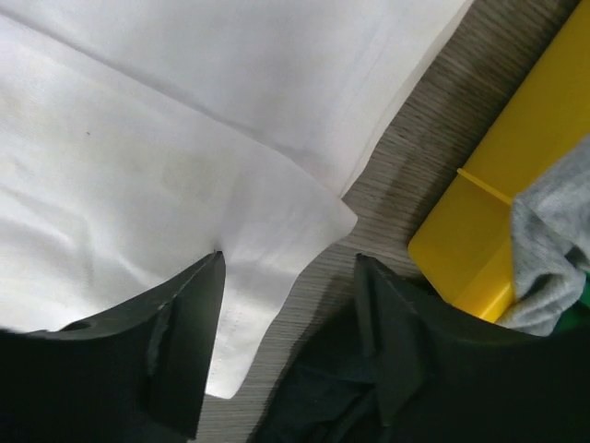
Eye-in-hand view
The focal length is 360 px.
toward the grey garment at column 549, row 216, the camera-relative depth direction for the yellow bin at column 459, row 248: closer
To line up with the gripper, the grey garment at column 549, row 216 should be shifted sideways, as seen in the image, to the left.
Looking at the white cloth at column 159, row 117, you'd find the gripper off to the right in this shot.
